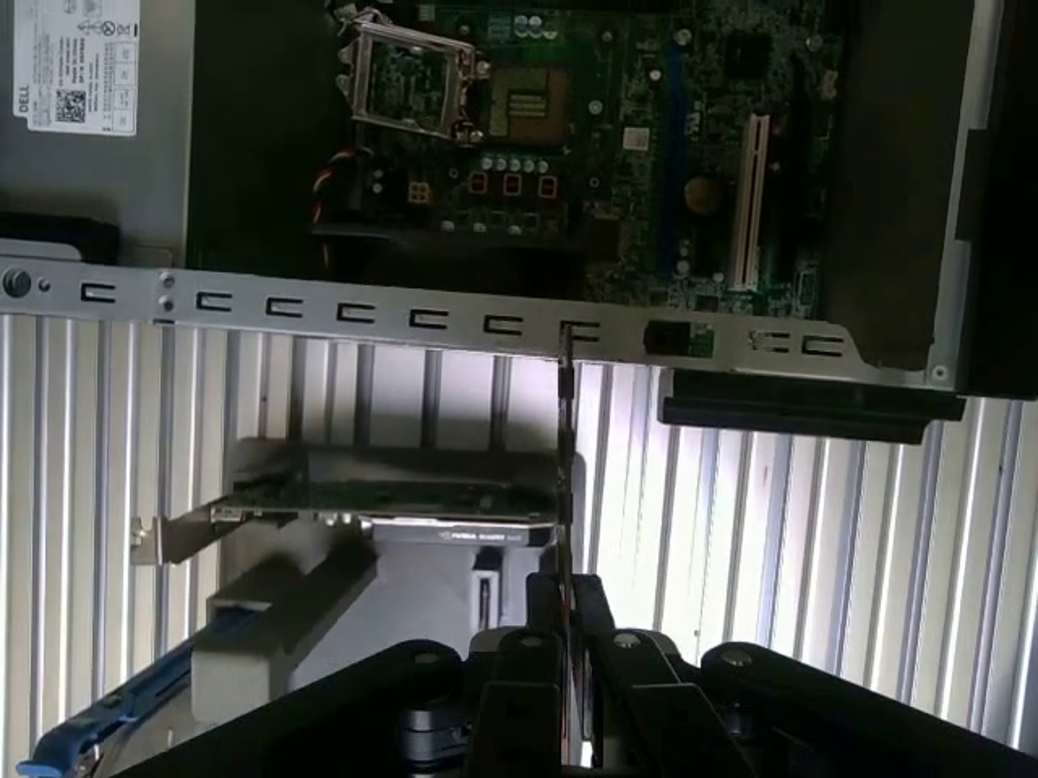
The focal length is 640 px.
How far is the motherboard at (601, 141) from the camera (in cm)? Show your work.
True size ~ 24.6 cm
Opposite edges: (351, 121), (830, 161)
Apparent size = sqrt((830 - 351)**2 + (161 - 121)**2) = 481 px
Distance = focal length * true size / apparent size = 640 * 24.6 / 481 = 32.7 cm
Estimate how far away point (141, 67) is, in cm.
20.6
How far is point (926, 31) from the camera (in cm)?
22.0
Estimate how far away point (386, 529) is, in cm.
28.9
